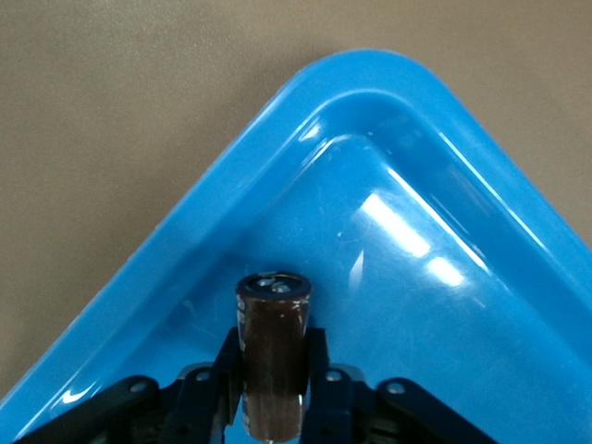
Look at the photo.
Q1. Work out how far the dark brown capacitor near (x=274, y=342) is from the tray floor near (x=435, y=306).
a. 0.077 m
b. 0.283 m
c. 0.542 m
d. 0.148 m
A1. a

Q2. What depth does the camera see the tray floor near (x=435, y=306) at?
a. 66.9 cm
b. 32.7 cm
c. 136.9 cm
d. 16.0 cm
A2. d

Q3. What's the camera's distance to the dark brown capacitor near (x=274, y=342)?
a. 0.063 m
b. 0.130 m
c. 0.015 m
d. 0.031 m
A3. b

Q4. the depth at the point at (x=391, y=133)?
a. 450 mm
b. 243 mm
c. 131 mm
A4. c

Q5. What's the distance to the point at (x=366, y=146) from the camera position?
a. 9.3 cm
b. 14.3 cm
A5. b

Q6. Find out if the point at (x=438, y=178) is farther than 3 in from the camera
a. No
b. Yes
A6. b

